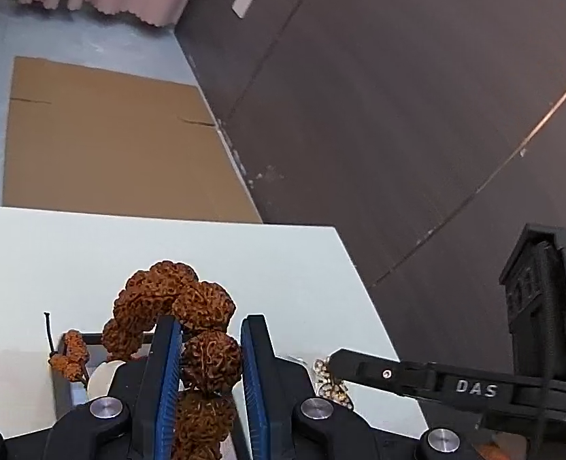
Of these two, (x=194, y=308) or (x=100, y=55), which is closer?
(x=194, y=308)

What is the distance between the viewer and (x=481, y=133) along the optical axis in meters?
0.708

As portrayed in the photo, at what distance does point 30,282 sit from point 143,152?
89.2cm

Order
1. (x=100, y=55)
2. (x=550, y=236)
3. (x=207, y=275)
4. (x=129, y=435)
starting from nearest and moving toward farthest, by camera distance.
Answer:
(x=129, y=435) < (x=550, y=236) < (x=207, y=275) < (x=100, y=55)

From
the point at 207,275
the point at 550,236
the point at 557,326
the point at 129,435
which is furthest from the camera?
the point at 207,275

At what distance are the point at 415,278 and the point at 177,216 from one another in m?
0.584

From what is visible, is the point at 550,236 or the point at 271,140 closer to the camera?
the point at 550,236

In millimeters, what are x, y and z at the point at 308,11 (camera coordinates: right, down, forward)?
(91, -602, 1052)

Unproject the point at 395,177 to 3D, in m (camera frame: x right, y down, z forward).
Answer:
(0.240, -0.107, 0.861)

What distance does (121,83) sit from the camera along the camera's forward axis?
49.09 inches

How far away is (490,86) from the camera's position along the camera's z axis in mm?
689

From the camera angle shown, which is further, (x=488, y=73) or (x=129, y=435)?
(x=488, y=73)

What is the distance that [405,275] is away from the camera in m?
0.836

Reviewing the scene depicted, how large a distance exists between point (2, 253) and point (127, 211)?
688 mm

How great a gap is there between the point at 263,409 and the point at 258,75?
124.9cm

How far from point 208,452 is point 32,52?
1420 millimetres

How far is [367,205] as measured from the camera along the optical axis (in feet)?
3.014

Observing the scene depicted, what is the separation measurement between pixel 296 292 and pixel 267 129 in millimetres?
844

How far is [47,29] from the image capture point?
3.996 ft

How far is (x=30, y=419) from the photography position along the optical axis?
0.212m

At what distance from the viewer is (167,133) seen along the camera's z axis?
120.4 cm

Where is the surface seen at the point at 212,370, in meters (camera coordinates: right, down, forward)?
(-0.019, 0.039, 0.111)

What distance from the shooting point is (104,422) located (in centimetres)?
6.9
